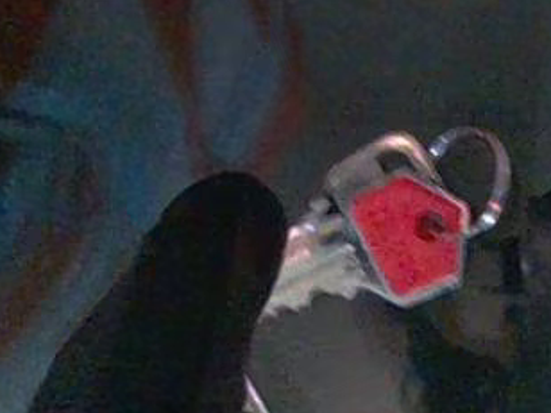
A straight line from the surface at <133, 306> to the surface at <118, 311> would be 0.2 centimeters long.
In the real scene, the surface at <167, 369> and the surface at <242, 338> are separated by 1.4 centimeters, point to point.
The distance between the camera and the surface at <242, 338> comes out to 8.1 centimeters.
